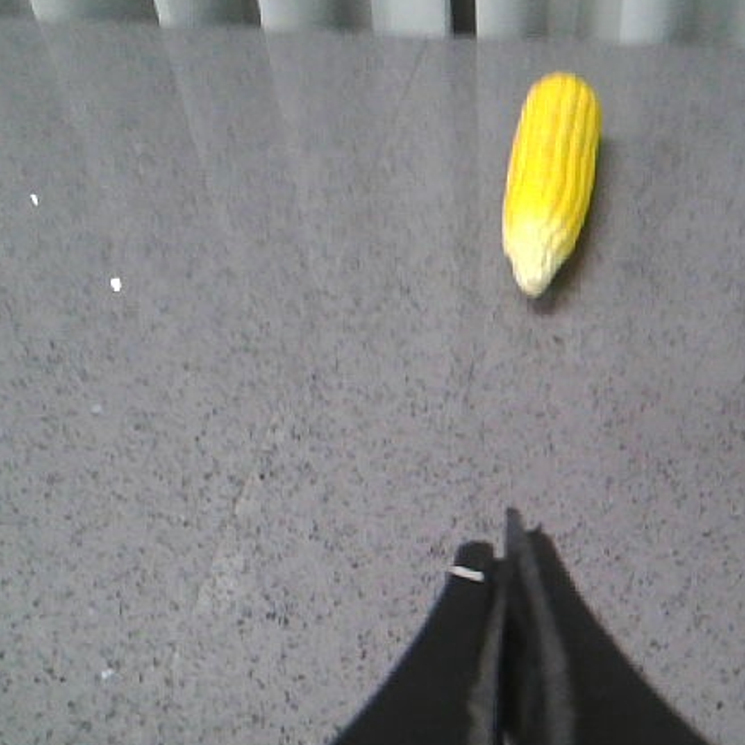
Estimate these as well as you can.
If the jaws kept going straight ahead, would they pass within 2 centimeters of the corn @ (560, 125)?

no

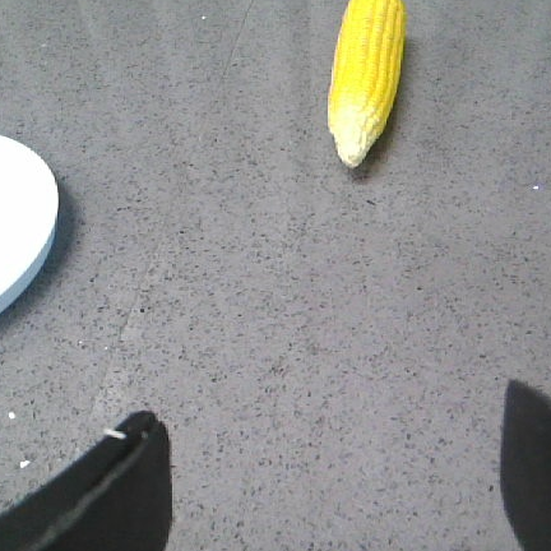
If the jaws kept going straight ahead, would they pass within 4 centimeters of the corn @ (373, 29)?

no

